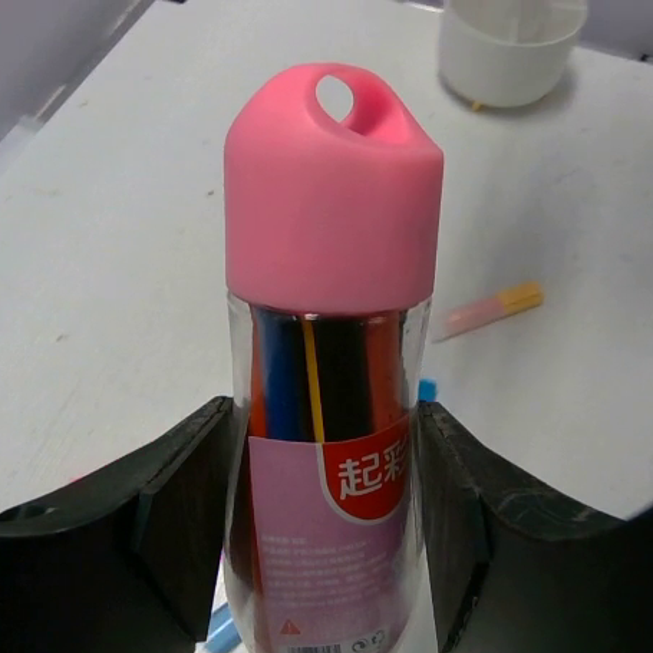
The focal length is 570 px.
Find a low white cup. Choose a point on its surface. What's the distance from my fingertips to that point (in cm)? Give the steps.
Where the fingertips would meet: pixel (326, 413), depth ≈ 14.9 cm
Low white cup: pixel (508, 65), depth ≈ 57.9 cm
Ahead = object depth - fingertip depth = 57.9 - 14.9 = 43.0 cm
Right of the fingertips ≈ 17.3 cm
Down from the fingertips ≈ -31.1 cm
Total distance = √(ahead² + right² + down²) = √(43.0² + 17.3² + (-31.1)²) = 55.8 cm
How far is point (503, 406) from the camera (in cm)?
48.8
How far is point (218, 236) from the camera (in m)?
0.564
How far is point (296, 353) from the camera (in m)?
0.107
